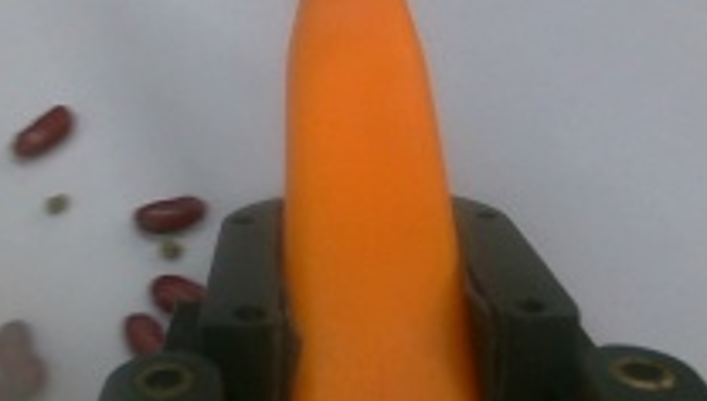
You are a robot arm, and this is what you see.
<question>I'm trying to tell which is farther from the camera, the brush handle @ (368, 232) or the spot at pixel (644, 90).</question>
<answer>That's the spot at pixel (644, 90).</answer>
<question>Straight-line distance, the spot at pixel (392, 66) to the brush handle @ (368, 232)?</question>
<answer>Around 2.3 cm, point to point.</answer>
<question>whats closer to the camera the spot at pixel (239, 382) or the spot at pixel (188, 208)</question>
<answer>The spot at pixel (239, 382) is closest.</answer>
